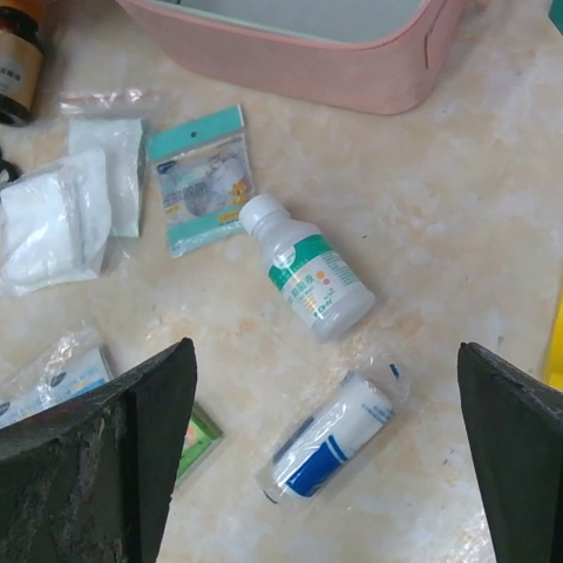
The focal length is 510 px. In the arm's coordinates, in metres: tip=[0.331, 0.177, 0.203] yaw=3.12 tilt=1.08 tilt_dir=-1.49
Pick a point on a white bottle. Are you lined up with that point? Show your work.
White bottle: at (319, 286)
Spot straight below the gripper: (380, 374)
Gap right in the picture ≈ -0.032 m
Gap up in the picture ≈ 0.049 m
Picture right, in the arm's axes = (cos(yaw), sin(yaw)) = (cos(3.12), sin(3.12)) = (-1.000, 0.022)
Picture up, in the arm's axes = (-sin(yaw), cos(yaw)) = (-0.022, -1.000)
Move = gap right × picture right + gap up × picture up = -0.032 × (-1.000, 0.022) + 0.049 × (-0.022, -1.000) = (0.031, -0.050) m
Goal = tip + move = (0.331, 0.177) + (0.031, -0.050) = (0.362, 0.127) m
Distance to move = √(0.031² + (-0.050)²) = 0.059 m
Lined up (within 0.02 m)? 0.059 ≥ 0.02, so no
